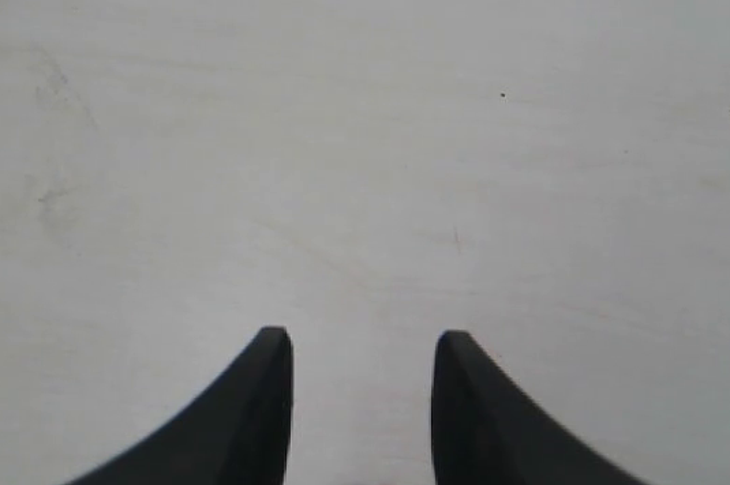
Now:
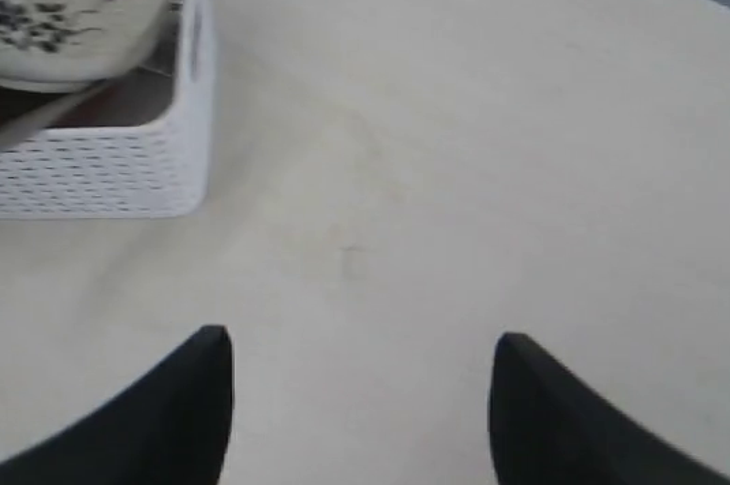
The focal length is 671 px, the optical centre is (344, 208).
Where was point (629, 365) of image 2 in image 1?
[364, 221]
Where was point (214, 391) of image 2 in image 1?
on the gripper
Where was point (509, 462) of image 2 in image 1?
on the gripper
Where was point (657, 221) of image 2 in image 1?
[367, 58]
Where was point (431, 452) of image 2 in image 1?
[171, 390]
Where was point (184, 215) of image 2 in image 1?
out of view
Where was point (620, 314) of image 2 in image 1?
[345, 171]
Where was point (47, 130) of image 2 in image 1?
out of view
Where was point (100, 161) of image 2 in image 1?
out of view
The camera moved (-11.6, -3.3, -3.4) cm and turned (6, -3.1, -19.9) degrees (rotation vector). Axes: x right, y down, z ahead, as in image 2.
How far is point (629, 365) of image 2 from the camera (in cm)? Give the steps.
In image 1: (364, 221)
Lens distortion: small
With the camera's turn undone = (364, 221) rotated by (-6, 3.1, 19.9) degrees = (382, 303)
Disparity in x = 382 - 629 = -247 px
Pixels from centre = 382 - 344 = 38 px
Depth = (focal length × move right - pixels from centre × move ahead) / disparity = (671 × (-11.6) - 38 × (-3.4)) / (-247) = (-7783.6 - (-129.2)) / (-247) = -7654.4 / (-247) = 31.0 cm
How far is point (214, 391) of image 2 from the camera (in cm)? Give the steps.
In image 1: it moves with the camera, so can't triangulate
Depth by eye ≈ 10.5 cm
